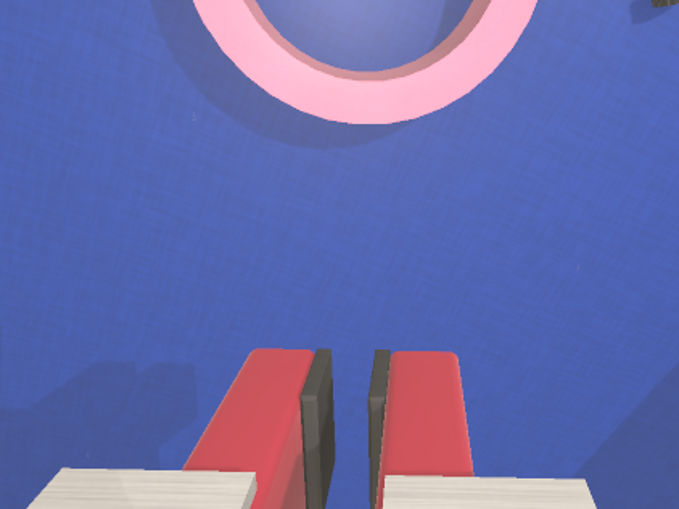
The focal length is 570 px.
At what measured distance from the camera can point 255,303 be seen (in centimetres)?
22.2

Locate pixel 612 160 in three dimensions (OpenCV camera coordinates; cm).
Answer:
(10.0, -3.5, 19.7)

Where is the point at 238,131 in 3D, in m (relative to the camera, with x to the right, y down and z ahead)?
(-0.033, -0.042, 0.194)

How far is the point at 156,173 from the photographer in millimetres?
200

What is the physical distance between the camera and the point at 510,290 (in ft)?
0.721

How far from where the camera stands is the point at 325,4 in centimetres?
17.7

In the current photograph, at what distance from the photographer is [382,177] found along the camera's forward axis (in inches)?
7.90

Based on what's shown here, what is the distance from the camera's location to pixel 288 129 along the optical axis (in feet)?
0.636

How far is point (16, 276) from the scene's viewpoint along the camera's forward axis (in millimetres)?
217

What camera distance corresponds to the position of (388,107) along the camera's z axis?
167 millimetres

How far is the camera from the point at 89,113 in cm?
19.2

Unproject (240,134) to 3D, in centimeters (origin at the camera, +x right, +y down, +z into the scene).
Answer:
(-3.3, -4.1, 19.5)
